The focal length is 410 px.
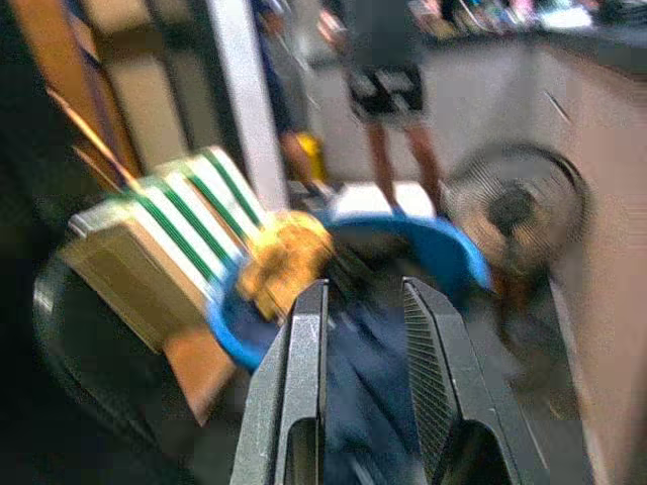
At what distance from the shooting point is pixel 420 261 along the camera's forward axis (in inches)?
21.23

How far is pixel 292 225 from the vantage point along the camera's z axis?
1.847ft

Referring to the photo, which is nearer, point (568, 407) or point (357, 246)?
point (357, 246)

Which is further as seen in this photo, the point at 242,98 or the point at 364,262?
the point at 242,98

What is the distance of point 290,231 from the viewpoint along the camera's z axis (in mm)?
562

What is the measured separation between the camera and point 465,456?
7.0 cm

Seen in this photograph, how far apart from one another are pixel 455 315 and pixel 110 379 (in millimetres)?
510

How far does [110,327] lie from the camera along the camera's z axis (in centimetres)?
50.2

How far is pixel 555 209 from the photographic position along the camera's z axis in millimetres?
915

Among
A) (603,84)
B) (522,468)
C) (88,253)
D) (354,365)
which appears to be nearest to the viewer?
(522,468)

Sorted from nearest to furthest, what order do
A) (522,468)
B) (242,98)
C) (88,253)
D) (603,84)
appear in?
(522,468)
(88,253)
(603,84)
(242,98)

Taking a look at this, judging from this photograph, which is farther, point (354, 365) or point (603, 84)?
point (603, 84)

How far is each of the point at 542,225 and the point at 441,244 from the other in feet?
1.789

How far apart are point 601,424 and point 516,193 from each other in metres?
0.503

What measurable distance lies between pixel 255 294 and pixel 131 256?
15.7cm

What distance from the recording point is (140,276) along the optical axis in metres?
0.457

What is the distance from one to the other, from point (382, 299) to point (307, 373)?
452mm

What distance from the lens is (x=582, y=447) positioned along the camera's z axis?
33.55 inches

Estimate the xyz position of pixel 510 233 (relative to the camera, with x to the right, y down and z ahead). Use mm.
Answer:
(439, -5, 970)

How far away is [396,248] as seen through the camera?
0.540 m

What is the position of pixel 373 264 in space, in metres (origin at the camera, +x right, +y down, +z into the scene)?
(0.063, 0.037, 0.532)

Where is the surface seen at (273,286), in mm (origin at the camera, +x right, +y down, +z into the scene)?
(-69, 68, 548)

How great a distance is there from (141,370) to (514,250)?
2.705ft
